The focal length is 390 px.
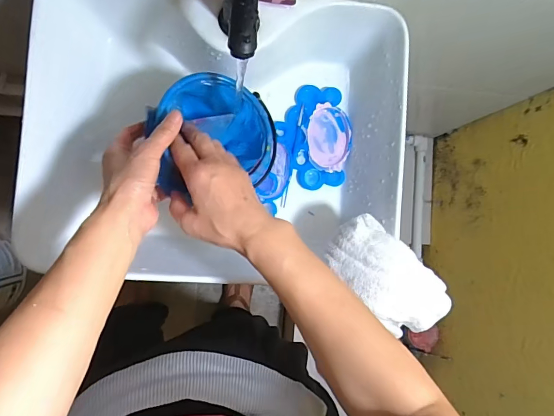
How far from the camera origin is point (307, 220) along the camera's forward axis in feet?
1.94

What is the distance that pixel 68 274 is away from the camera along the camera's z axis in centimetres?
30.7

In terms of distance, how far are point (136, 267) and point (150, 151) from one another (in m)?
0.17

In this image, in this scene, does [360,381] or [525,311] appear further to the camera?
[525,311]

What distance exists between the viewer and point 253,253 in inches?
14.42

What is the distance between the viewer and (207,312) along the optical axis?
1.19 metres

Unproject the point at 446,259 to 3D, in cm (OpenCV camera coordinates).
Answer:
(44.9, 13.7, 104.0)

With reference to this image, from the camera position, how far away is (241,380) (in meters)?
0.39

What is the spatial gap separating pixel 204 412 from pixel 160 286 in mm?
909

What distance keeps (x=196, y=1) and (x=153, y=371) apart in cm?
42.0

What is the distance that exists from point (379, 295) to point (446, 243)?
26.80 inches

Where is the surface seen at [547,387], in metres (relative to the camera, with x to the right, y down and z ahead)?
(0.495, 0.328, 0.722)

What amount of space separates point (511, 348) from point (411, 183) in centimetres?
48.7

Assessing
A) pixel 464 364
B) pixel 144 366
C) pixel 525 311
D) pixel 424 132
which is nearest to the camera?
pixel 144 366

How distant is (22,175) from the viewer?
0.45 metres

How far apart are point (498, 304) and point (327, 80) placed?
2.057 feet

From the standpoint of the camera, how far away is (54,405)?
27.6cm

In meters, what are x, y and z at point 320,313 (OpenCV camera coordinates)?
(0.039, 0.093, 0.346)

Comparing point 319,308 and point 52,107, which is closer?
point 319,308

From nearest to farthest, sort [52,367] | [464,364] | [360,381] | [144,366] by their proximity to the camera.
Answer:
1. [52,367]
2. [360,381]
3. [144,366]
4. [464,364]

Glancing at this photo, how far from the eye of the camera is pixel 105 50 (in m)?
0.53

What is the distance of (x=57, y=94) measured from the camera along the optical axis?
48.3 centimetres
